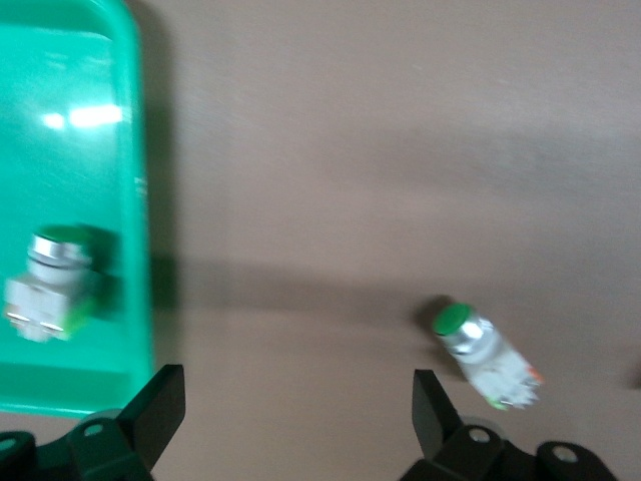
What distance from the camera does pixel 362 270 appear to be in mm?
240

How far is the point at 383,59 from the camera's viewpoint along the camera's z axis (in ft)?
0.678

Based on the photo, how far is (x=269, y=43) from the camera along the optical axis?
0.206 meters

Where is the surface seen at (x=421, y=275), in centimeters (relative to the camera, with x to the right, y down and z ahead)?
(6.0, 1.9, 23.9)

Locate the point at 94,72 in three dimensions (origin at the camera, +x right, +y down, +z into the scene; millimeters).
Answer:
(-127, -96, 214)

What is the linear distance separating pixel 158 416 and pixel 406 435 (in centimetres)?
19.9

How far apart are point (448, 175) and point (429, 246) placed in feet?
0.140

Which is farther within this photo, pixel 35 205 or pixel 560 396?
pixel 560 396

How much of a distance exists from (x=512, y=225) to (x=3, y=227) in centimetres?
31.3

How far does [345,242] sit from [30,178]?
19.4cm

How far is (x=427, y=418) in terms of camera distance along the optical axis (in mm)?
129

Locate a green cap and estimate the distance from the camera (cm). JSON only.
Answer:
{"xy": [53, 285], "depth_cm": 21.3}

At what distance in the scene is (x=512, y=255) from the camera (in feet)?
0.768

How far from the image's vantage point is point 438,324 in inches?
9.16

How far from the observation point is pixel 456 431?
0.109 metres

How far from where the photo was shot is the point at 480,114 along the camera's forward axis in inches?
8.36

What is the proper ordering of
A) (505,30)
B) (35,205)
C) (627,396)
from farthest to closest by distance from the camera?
(627,396) > (35,205) > (505,30)

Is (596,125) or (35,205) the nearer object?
(596,125)
